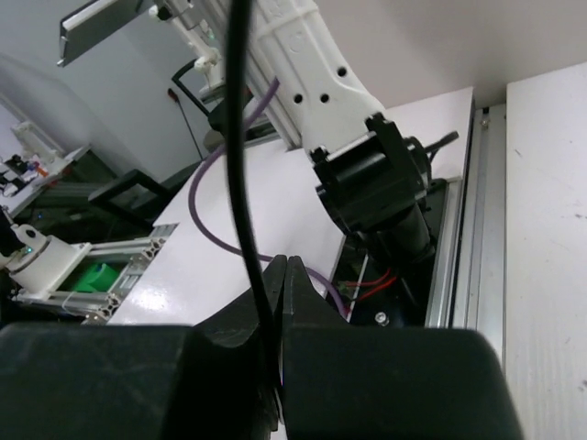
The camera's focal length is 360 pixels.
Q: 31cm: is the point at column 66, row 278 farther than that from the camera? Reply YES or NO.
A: YES
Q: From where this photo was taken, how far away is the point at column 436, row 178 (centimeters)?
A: The camera is 42cm from the point at column 436, row 178.
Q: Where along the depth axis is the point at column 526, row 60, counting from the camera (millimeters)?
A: The point at column 526, row 60 sits about 455mm away.
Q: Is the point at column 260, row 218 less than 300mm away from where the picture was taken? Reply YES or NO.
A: NO
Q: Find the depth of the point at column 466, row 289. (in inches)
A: Somewhere near 13in.
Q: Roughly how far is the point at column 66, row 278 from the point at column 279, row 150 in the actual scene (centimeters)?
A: Approximately 49cm.
